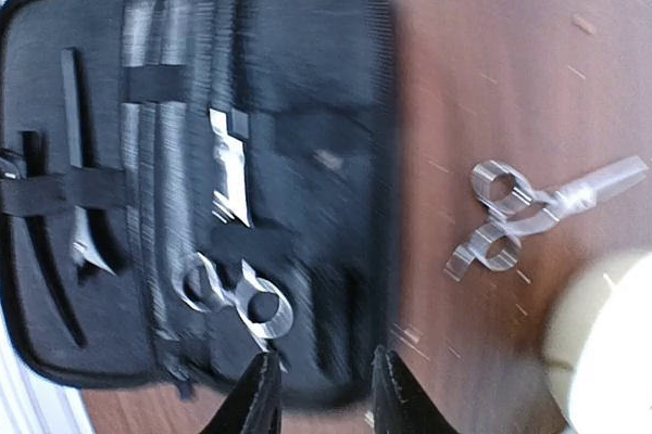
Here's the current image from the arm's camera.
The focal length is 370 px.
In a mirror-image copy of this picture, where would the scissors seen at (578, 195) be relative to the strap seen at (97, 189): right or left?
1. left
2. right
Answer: 1
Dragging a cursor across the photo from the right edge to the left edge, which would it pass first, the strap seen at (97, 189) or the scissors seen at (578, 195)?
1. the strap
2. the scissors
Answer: 2
